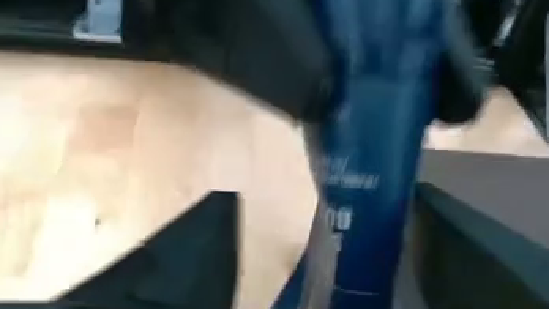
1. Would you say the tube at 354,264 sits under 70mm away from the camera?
No.
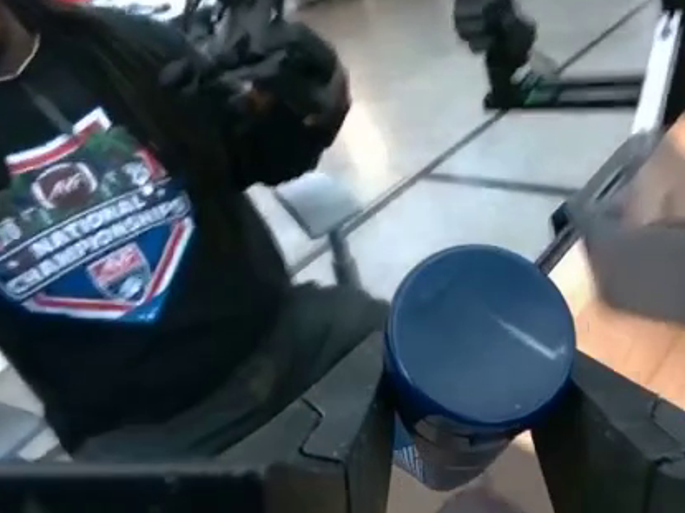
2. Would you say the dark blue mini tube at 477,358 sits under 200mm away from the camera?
Yes.
